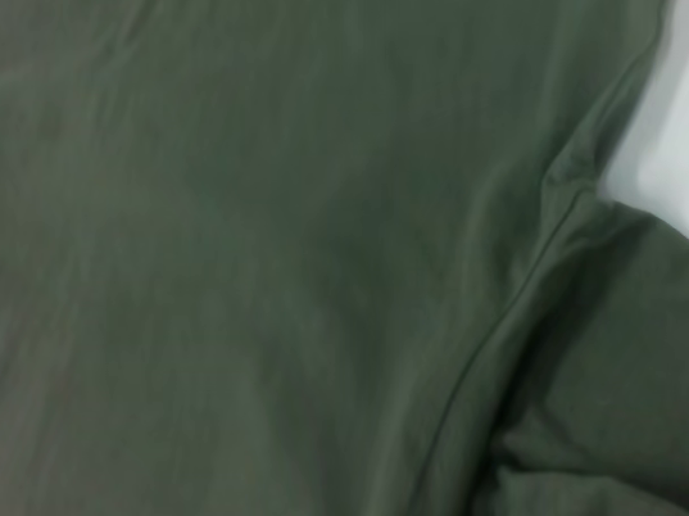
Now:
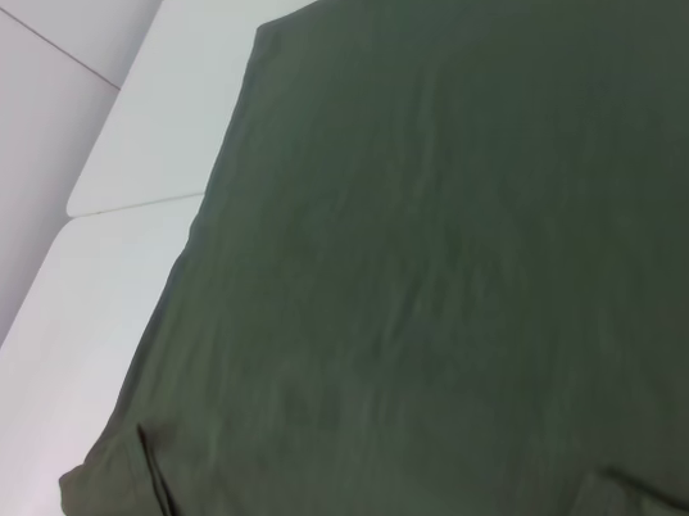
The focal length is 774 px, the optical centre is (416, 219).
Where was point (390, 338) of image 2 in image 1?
[120, 50]
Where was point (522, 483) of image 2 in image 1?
[247, 180]
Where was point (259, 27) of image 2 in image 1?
out of view
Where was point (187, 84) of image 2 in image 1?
out of view
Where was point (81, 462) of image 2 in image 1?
out of view
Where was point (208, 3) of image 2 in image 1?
out of view
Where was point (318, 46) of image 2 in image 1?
out of view
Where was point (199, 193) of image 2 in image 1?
out of view
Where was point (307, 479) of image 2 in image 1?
[16, 198]
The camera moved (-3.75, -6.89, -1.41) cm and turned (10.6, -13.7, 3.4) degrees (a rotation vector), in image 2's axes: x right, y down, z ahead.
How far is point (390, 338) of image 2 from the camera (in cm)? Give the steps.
Same point in image 1: (120, 50)
Lens distortion: small
Without the rotation = (120, 50) rotated by (-10.6, 13.7, -3.4) degrees = (317, 213)
Parallax in y = 213 − 338 = -125 px
Pixels from centre = 213 − 219 = -6 px
Depth = (focal length × move down − pixels from centre × move ahead) / parallax = (774 × (-6.89) − (-6) × (-1.41)) / (-125) = (-5332.86 − 8.46) / (-125) = -5341.32 / (-125) = 42.7 cm
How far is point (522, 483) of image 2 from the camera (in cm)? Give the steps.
Same point in image 1: (247, 180)
Lens distortion: small
Without the rotation = (247, 180) rotated by (-10.6, 13.7, -3.4) degrees = (437, 328)
Parallax in y = 328 − 483 = -155 px
Pixels from centre = 328 − 219 = 109 px
Depth = (focal length × move down − pixels from centre × move ahead) / parallax = (774 × (-6.89) − 109 × (-1.41)) / (-155) = (-5332.86 − (-153.69)) / (-155) = -5179.17 / (-155) = 33.4 cm
